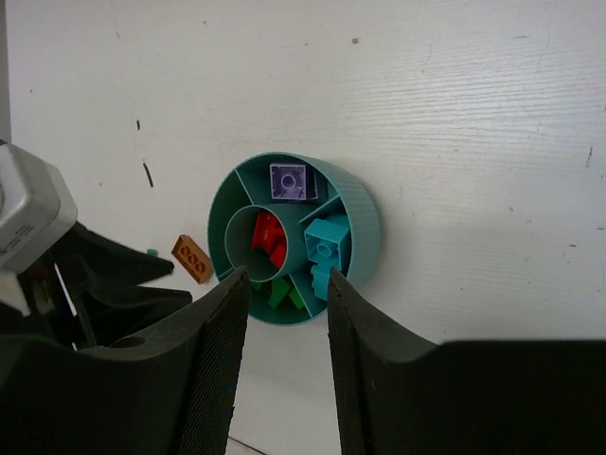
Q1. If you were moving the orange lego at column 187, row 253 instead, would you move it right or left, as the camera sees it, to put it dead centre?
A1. right

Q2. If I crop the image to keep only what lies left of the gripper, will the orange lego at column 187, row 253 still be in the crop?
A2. yes

